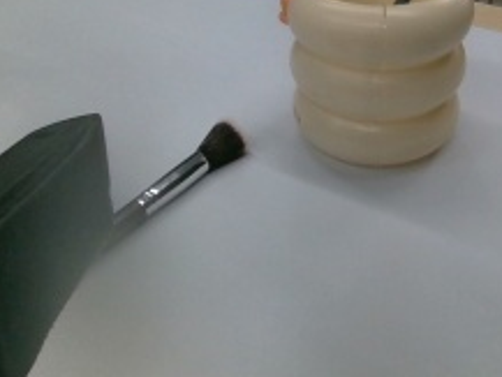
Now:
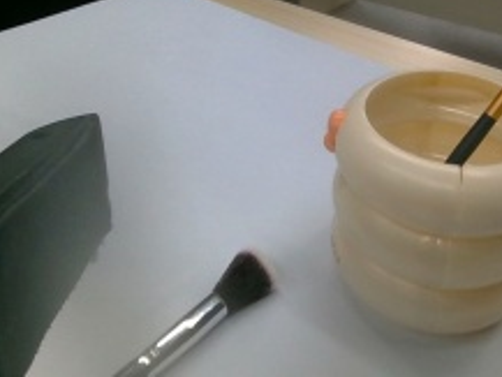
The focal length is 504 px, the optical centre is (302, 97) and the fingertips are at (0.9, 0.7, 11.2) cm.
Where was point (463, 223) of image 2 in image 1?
[391, 52]
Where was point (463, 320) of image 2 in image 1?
[403, 149]
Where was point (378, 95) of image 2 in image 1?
out of view
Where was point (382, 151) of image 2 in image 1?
[325, 7]
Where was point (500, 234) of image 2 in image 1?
[424, 64]
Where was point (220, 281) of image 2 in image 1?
[203, 142]
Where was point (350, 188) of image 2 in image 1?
[303, 48]
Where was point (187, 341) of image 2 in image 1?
[177, 187]
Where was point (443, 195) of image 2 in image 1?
[372, 30]
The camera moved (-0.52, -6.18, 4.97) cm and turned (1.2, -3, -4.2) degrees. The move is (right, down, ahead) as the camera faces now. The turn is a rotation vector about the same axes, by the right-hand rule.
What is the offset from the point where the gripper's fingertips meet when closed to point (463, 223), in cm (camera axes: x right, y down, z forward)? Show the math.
Same point in image 1: (391, 52)
Lens distortion: small
Without the rotation = (391, 52) rotated by (-1.2, 3, 4.2) degrees = (421, 70)
Disparity in y = 70 - 223 = -153 px
Pixels from centre = 70 - 97 = -27 px
Depth = (focal length × move down - pixels from centre × move ahead) / disparity = (504 × (-6.18) - (-27) × 4.97) / (-153) = (-3114.72 - (-134.19)) / (-153) = -2980.53 / (-153) = 19.5 cm
Right of the camera = (x - centre x) × depth / focal length = (463 - 302) × 19.5 / 504 = 6.2 cm
Down from the camera = (y - centre y) × depth / focal length = (223 - 97) × 19.5 / 504 = 4.9 cm
Offset = (right, down, depth) - fingertips = (6.2, 4.9, 19.5) - (0.9, 0.7, 11.2) = (5.3, 4.2, 8.3) cm
Would closing now pinch that exact spot? no
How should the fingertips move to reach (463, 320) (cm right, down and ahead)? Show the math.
Same point in image 1: (403, 149)
Lens distortion: small
Without the rotation = (403, 149) rotated by (-1.2, 3, 4.2) degrees = (426, 169)
Disparity in y = 169 - 320 = -151 px
Pixels from centre = 169 - 97 = 72 px
Depth = (focal length × move down - pixels from centre × move ahead) / disparity = (504 × (-6.18) - 72 × 4.97) / (-151) = (-3114.72 - 357.84) / (-151) = -3472.56 / (-151) = 23.0 cm
Right of the camera = (x - centre x) × depth / focal length = (463 - 302) × 23.0 / 504 = 7.3 cm
Down from the camera = (y - centre y) × depth / focal length = (320 - 97) × 23.0 / 504 = 10.2 cm
Offset = (right, down, depth) - fingertips = (7.3, 10.2, 23.0) - (0.9, 0.7, 11.2) = (6.4, 9.5, 11.8) cm
Would closing now pinch that exact spot? no
